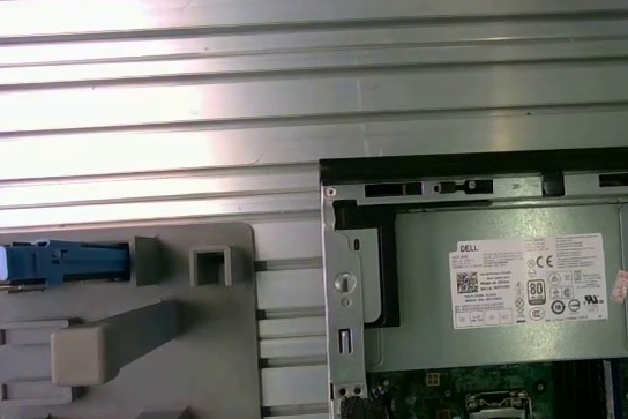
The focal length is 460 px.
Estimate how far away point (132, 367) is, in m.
0.366
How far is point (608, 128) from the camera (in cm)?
38.6
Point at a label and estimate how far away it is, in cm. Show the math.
Pixel: (532, 281)
Opposite edges: (452, 285), (604, 275)
Apparent span = sqrt((604 - 452)^2 + (285 - 275)^2) = 152 px
Real span ≈ 7.6 cm
Distance = focal length * real span / apparent span = 460 * 7.6 / 152 = 23.0 cm
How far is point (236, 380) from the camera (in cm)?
36.8
